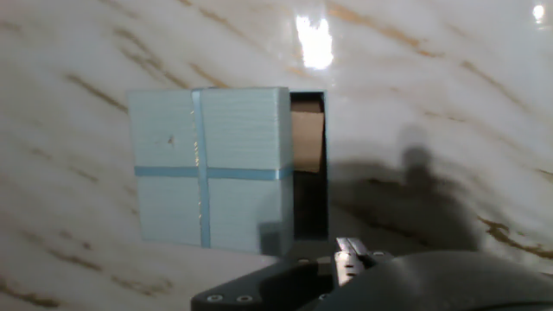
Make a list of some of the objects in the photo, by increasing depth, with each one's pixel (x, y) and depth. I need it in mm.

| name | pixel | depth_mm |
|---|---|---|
| light blue box lid | [251, 128] | 332 |
| blue gift box | [213, 168] | 350 |
| light blue box lid | [163, 134] | 360 |
| brown cardboard piece | [307, 127] | 364 |

